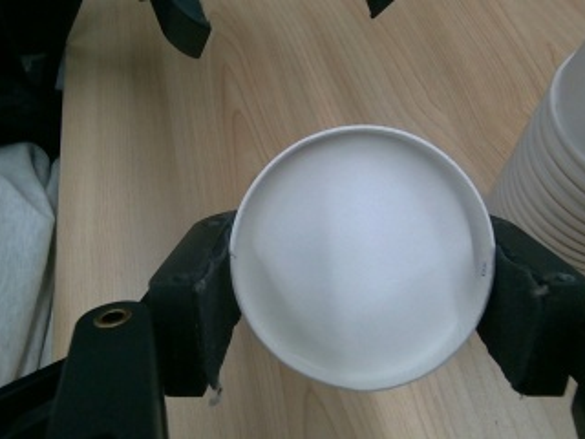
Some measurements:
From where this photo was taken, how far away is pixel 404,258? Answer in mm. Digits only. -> 87
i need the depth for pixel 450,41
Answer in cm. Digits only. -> 28.2
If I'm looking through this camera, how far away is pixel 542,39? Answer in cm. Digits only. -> 27.1
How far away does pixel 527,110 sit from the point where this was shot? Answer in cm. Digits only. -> 24.4
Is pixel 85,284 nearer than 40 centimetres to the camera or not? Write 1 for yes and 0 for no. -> 1
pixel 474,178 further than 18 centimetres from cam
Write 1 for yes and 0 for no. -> 1
